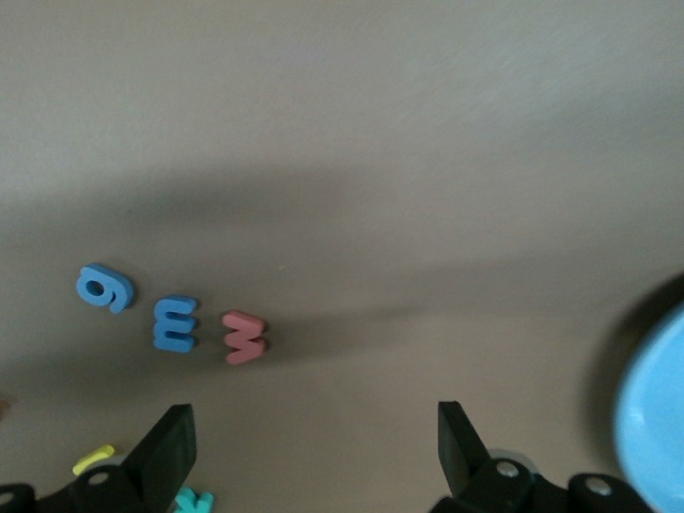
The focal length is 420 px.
1. I need the width of the blue curled letter at (x=100, y=285). (in mm)
35 mm, roughly.
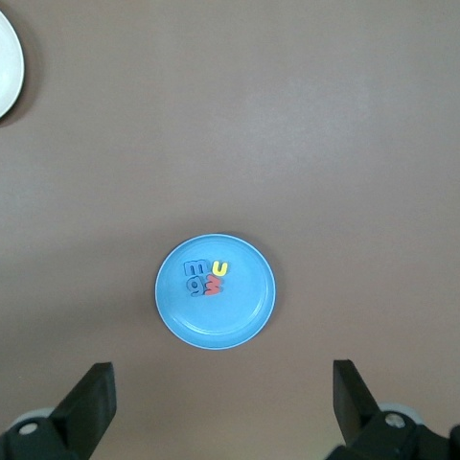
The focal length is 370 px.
2. I need the width of the light blue plate. (in mm)
196 mm, roughly.
